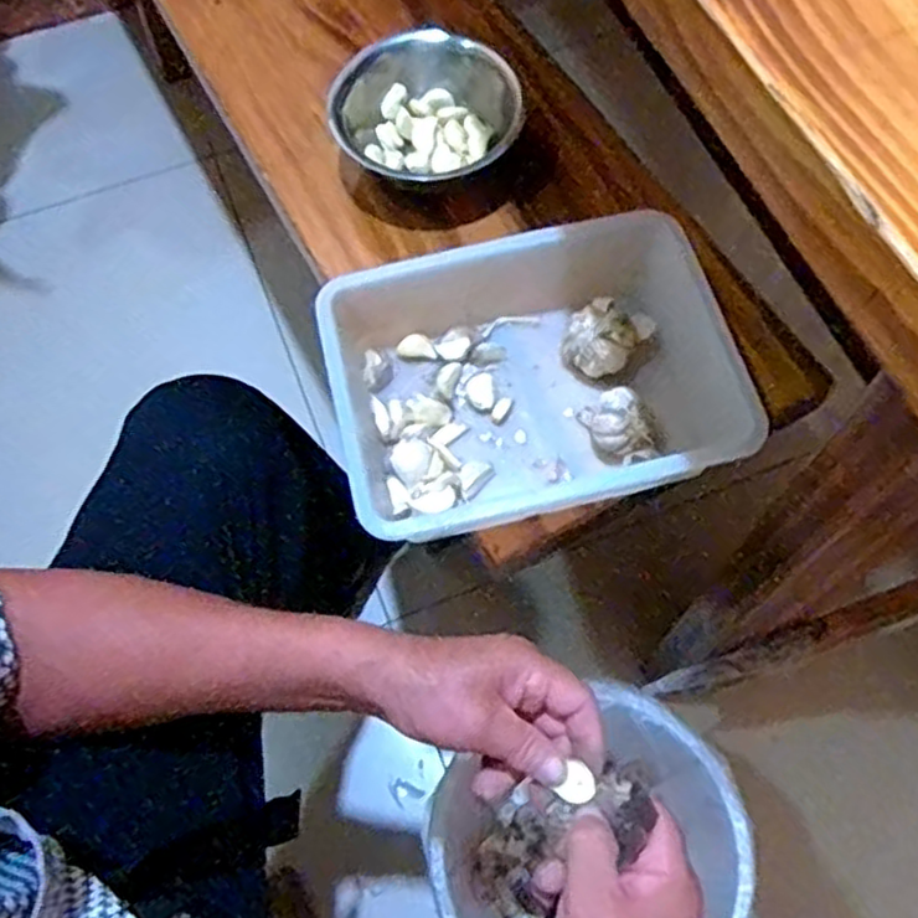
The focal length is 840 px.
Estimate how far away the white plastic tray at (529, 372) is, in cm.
58.7
